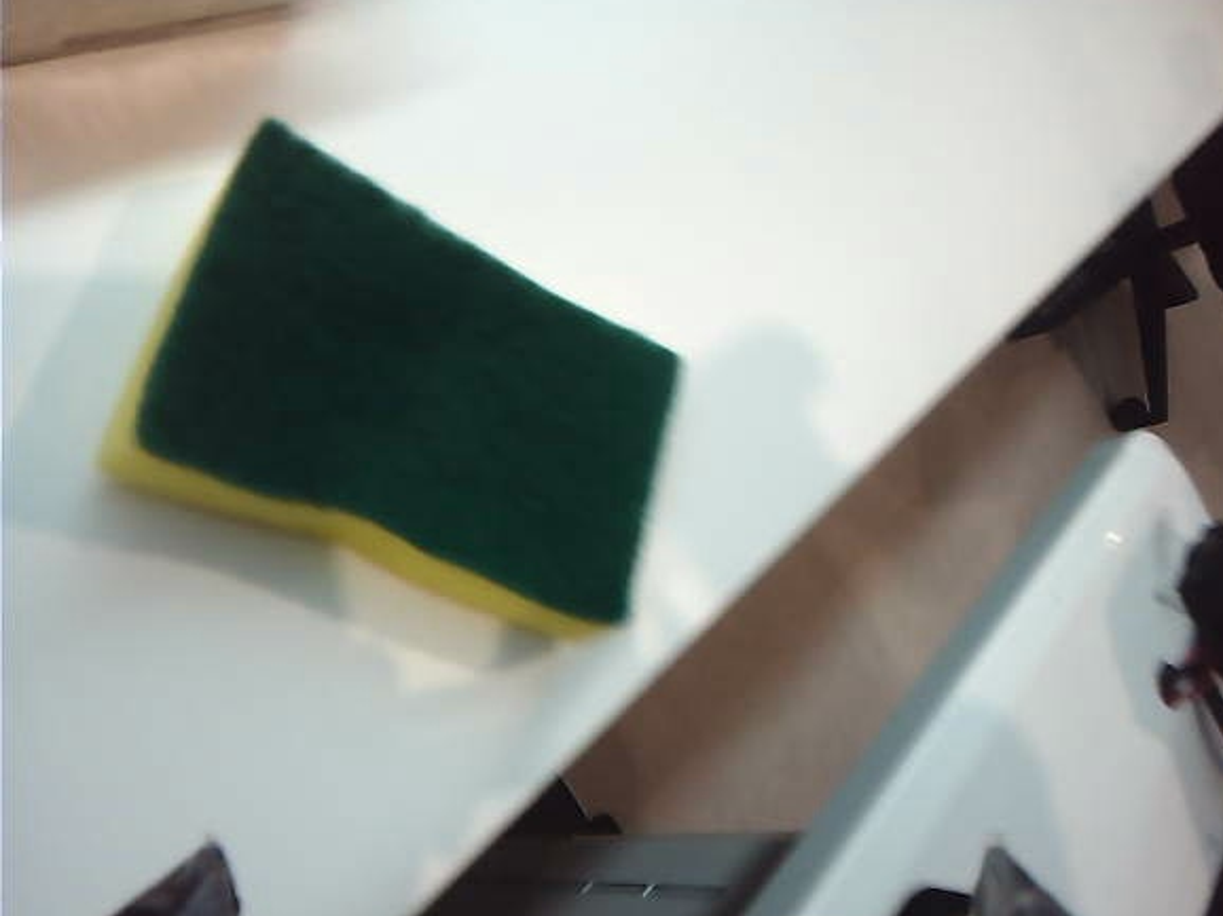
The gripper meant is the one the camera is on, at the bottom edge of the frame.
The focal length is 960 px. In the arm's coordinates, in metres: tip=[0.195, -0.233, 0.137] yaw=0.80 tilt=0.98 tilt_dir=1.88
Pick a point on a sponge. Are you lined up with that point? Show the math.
Sponge: pixel (392, 392)
Spot straight below the gripper: (283, 839)
Error right in the picture ~ -0.001 m
Error up in the picture ~ 0.083 m
Picture right, in the arm's axes = (cos(yaw), sin(yaw)) = (cos(0.80), sin(0.80)) = (0.697, 0.717)
Picture up, in the arm's axes = (-sin(yaw), cos(yaw)) = (-0.717, 0.697)
Move = error right * picture right + error up * picture up = -0.001 * (0.697, 0.717) + 0.083 * (-0.717, 0.697) = (-0.060, 0.057) m
Goal = tip + move = (0.195, -0.233) + (-0.060, 0.057) = (0.135, -0.176) m
Length of the move = sqrt((-0.060)**2 + 0.057**2) = 0.083 m
Lined up (within 0.02 m)? 0.083 >= 0.02, so no
